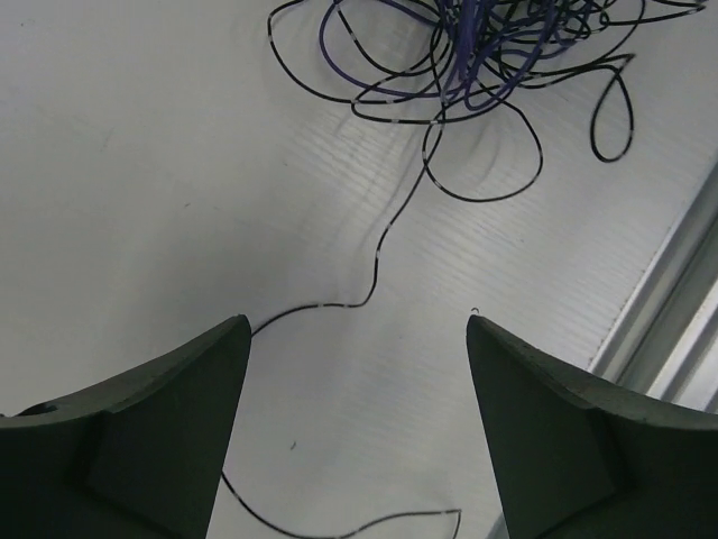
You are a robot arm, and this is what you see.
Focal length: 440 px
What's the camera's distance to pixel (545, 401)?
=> Looks like 86 millimeters.
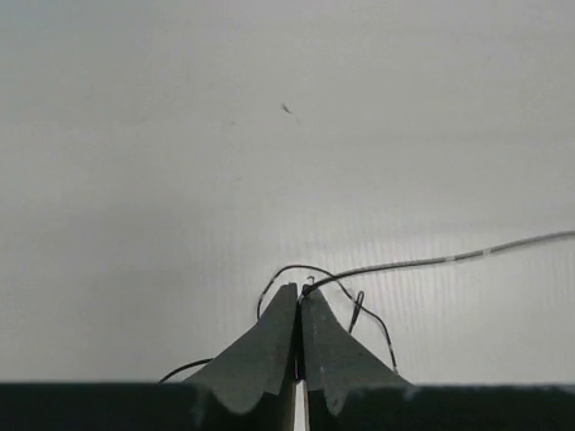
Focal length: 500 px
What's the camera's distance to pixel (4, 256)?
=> Looks like 278 millimeters.
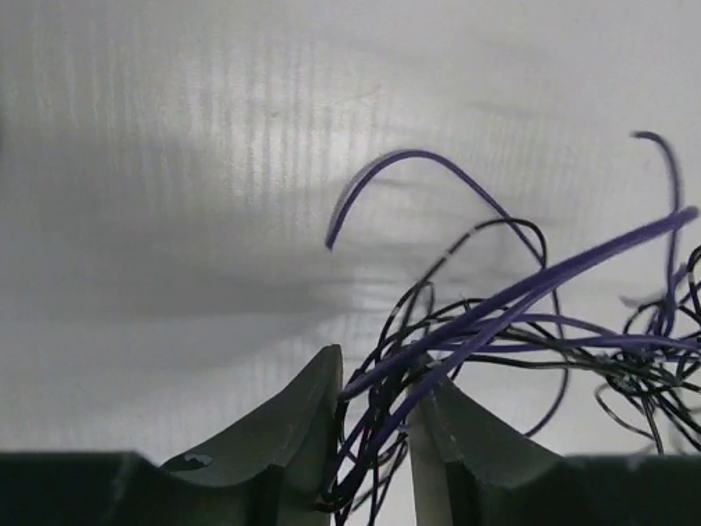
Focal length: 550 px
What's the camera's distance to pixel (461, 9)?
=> Looks like 155 millimeters.
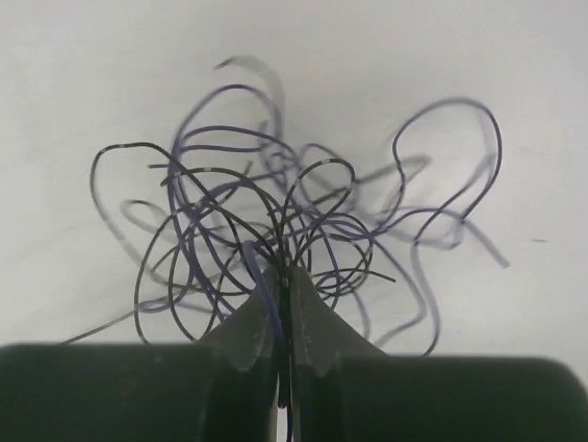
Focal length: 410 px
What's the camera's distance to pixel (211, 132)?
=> Looks like 271 millimeters.
